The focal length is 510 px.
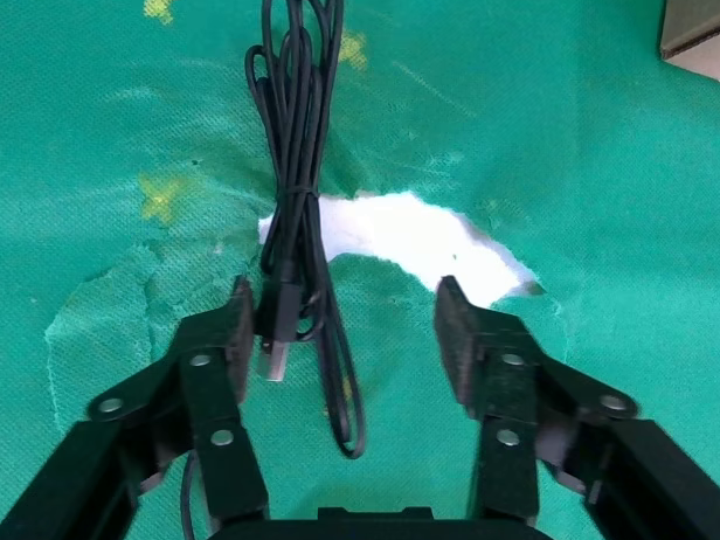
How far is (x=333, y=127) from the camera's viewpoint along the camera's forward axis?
17.9 centimetres

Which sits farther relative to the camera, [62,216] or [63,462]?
[62,216]

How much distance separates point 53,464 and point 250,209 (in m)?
0.103

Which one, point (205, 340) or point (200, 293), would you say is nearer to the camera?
point (205, 340)

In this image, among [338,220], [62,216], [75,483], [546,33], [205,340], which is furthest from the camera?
[546,33]

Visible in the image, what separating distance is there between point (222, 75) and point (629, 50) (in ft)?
0.548

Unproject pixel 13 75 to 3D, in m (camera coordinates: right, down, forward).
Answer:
(-0.107, -0.060, 0.148)

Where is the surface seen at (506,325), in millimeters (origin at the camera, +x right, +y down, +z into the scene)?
(37, 14, 134)

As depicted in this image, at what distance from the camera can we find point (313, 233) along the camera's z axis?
16.1 centimetres

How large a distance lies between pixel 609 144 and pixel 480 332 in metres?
0.130

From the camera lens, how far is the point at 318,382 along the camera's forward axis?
6.86 inches

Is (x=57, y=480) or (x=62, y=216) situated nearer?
(x=57, y=480)

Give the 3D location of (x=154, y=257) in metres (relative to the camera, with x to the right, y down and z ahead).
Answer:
(-0.066, -0.004, 0.159)

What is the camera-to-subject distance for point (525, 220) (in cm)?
20.2

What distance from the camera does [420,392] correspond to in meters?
0.186

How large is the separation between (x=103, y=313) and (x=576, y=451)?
135mm

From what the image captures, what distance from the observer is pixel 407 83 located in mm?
188

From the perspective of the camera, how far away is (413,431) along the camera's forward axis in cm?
18.5

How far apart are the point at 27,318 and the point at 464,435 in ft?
0.505

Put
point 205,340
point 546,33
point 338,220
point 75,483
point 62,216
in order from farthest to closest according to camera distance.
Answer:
point 546,33 → point 338,220 → point 62,216 → point 205,340 → point 75,483

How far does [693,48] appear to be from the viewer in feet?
0.708

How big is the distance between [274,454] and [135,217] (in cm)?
9.0

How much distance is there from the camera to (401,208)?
0.186 meters
